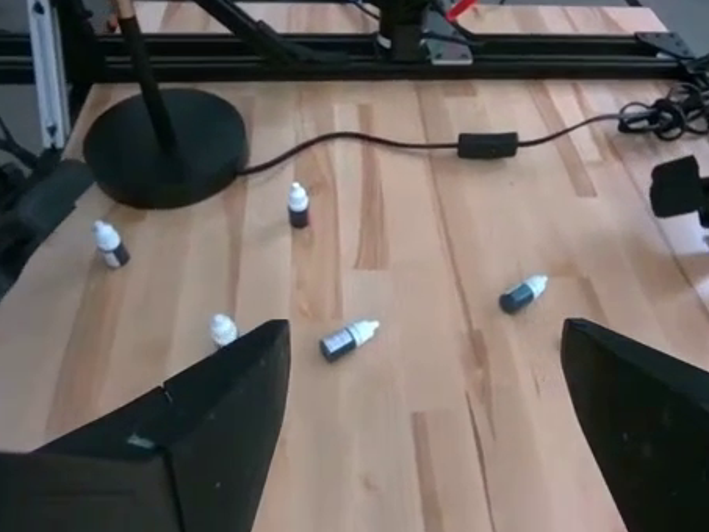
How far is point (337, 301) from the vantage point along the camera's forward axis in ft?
1.40

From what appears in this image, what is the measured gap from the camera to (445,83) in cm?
61.1

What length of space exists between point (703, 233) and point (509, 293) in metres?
0.23

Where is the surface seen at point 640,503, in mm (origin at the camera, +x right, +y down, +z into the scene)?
(48, 40, 82)

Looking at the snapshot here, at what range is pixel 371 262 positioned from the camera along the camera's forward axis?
0.45 metres

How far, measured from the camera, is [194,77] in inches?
23.67

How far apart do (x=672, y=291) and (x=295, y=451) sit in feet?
1.14

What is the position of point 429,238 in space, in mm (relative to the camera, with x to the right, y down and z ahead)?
(70, -25, 467)

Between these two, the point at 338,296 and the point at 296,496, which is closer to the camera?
the point at 296,496

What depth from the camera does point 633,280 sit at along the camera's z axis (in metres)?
0.44

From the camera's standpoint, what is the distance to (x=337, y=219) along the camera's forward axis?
47.9 cm

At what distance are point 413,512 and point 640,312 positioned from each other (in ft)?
0.84

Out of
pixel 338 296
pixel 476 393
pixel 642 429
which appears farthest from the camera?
pixel 338 296

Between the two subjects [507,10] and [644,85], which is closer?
[644,85]

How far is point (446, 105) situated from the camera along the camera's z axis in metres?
0.59

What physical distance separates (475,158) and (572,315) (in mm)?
199

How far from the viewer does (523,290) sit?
0.41 m

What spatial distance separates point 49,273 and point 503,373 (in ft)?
1.25

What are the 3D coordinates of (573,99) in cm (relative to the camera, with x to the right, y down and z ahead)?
(26.6, -20.2, 59.5)

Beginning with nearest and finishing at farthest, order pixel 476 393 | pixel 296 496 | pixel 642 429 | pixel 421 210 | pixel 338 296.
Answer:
1. pixel 642 429
2. pixel 296 496
3. pixel 476 393
4. pixel 338 296
5. pixel 421 210

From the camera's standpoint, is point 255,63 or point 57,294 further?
point 255,63

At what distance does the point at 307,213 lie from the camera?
466mm

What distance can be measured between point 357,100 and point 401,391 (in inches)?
13.92
